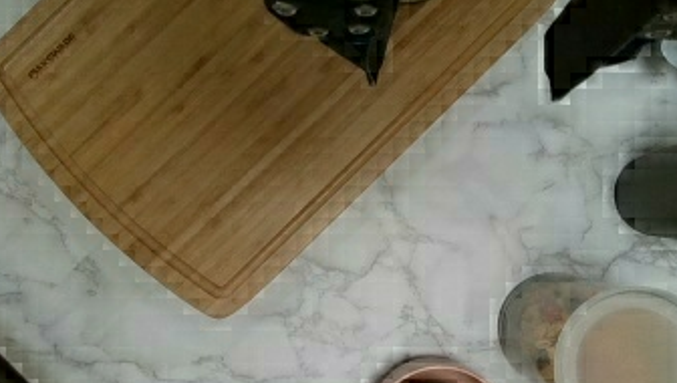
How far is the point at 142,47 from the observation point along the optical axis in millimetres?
519

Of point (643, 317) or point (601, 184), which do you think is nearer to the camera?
point (643, 317)

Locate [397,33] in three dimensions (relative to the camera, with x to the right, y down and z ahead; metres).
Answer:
(0.050, -0.132, 0.521)

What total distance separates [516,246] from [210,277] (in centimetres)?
25.8

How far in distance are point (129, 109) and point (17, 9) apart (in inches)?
5.04

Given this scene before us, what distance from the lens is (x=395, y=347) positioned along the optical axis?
1.716 ft

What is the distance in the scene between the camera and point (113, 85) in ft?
1.697

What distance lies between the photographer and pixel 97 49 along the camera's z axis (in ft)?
1.703

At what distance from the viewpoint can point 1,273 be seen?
520mm

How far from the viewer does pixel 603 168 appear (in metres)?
0.532

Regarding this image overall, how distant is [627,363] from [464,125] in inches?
9.03

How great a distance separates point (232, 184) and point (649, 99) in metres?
0.363

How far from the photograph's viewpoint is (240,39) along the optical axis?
520 mm

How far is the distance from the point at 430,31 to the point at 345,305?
0.792ft

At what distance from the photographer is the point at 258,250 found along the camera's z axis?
51.0cm

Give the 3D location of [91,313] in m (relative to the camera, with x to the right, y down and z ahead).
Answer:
(-0.205, 0.102, 0.521)

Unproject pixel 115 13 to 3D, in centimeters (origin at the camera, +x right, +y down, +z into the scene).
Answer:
(-18.4, -14.8, 52.0)

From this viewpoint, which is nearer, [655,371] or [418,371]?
[655,371]

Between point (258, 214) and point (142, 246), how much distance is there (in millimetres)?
98

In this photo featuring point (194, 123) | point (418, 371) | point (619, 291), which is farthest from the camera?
point (194, 123)

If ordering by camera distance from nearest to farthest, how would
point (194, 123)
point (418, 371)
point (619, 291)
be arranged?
point (619, 291)
point (418, 371)
point (194, 123)

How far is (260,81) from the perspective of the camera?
518 mm

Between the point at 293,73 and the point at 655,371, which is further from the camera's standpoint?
the point at 293,73
